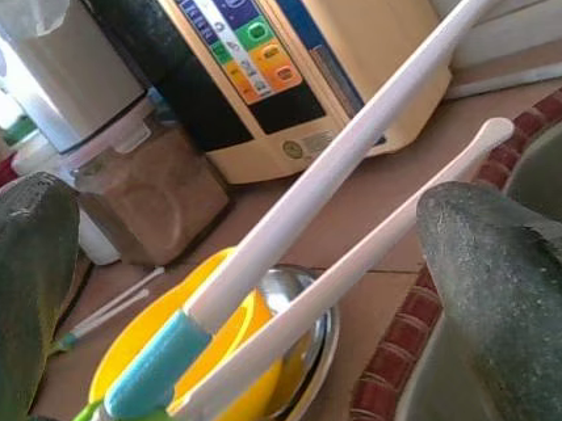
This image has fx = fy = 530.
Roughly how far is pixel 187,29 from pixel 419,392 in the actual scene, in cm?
31.7 centimeters
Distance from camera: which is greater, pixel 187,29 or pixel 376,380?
pixel 187,29
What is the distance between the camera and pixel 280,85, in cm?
40.9 centimeters
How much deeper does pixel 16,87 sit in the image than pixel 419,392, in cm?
20.7 centimeters
